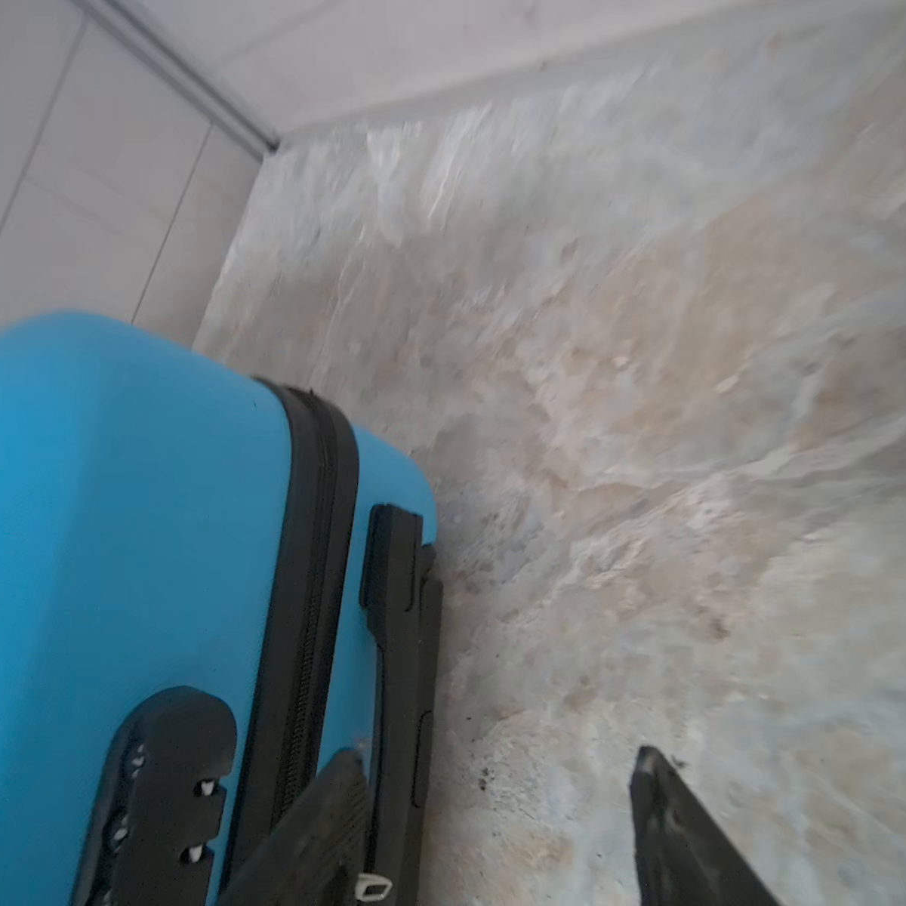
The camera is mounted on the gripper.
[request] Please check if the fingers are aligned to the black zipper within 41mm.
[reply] Nope
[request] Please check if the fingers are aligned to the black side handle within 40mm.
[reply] Nope
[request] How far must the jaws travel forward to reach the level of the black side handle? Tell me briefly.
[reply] The black side handle is 33mm ahead.
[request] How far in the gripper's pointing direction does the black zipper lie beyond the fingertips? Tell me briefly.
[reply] Estimated 102mm.
